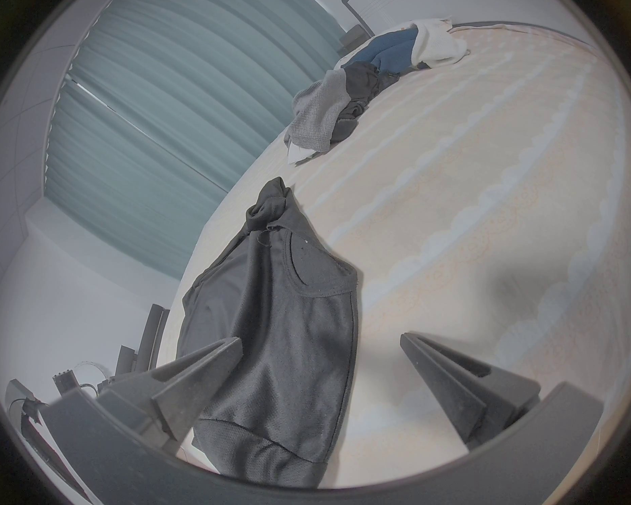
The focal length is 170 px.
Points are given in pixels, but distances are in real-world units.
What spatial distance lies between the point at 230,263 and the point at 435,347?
1.179 ft

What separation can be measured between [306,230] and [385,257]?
101 millimetres

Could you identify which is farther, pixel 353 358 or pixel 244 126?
pixel 244 126

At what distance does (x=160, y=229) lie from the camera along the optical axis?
1570 millimetres

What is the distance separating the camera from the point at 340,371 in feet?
0.337

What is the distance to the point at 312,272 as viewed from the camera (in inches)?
6.91

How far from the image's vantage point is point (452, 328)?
2.99 inches

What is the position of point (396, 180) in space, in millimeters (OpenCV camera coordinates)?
(80, -71, 155)

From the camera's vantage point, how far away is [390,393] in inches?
3.15

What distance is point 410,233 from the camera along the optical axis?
12.2cm

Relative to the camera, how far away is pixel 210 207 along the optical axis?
5.169ft

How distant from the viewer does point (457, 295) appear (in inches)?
3.22

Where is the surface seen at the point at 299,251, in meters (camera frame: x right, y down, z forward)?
(-0.019, -0.001, 0.208)

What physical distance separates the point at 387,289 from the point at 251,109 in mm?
1600

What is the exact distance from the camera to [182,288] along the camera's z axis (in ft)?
2.548

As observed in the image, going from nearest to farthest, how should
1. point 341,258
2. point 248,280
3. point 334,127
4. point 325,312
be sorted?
point 325,312 < point 341,258 < point 248,280 < point 334,127

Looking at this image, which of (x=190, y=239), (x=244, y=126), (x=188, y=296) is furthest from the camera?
(x=190, y=239)

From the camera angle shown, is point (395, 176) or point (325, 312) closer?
point (325, 312)

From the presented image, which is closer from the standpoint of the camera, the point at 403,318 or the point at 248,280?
the point at 403,318

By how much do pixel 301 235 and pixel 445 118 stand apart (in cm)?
22.2

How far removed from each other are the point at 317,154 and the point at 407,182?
9.37 inches

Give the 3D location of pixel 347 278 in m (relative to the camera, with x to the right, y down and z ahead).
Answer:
(0.025, 0.020, 0.136)

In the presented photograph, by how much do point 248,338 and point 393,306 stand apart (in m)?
0.148
